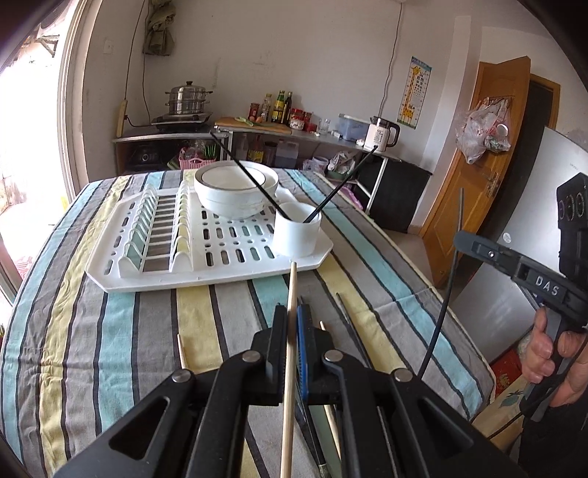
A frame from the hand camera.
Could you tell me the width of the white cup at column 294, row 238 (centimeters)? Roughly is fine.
around 7 cm
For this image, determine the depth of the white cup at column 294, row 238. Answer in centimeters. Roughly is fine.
around 32 cm
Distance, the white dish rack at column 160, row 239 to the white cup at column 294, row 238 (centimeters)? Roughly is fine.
around 22 cm
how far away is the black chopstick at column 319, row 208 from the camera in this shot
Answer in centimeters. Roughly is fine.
around 34 cm
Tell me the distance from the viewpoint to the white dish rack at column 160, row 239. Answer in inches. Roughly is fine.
around 13 in
